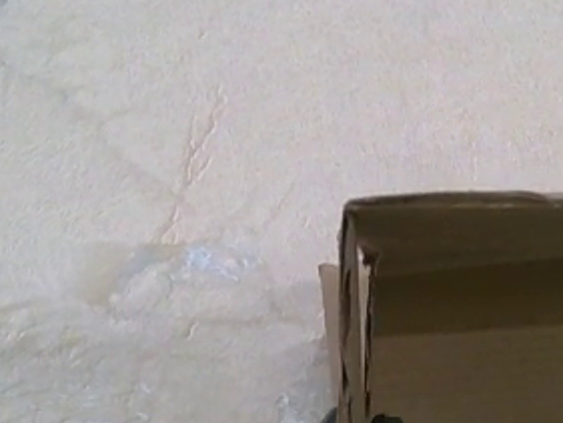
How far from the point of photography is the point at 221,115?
28.1 cm

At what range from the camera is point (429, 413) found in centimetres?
22.4

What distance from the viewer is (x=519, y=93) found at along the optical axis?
281mm

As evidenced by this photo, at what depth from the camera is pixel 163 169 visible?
0.891ft

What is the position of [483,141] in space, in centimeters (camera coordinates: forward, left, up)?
(27.2, -7.1, 2.5)

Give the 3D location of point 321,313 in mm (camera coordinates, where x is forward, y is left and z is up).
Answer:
(244, -13, -32)

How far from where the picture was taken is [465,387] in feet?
0.745

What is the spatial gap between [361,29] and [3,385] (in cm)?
17.2

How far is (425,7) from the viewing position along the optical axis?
0.990 ft

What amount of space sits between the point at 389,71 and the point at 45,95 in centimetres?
11.9

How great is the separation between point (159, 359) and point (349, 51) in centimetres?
13.1

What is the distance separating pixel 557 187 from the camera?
261mm

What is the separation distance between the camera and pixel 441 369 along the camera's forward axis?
230 millimetres

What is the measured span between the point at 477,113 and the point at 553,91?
0.031 meters

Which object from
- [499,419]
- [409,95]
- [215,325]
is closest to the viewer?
[499,419]

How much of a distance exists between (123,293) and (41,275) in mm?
26

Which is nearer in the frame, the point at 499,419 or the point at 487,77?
the point at 499,419

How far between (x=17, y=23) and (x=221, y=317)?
0.446 ft

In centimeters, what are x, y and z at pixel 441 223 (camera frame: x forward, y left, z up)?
(13.5, -2.8, -0.2)

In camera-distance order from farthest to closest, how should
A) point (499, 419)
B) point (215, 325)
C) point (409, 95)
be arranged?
point (409, 95), point (215, 325), point (499, 419)

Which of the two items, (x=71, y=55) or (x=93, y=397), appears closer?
(x=93, y=397)

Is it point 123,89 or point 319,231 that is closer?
point 319,231

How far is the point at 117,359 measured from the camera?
240 millimetres
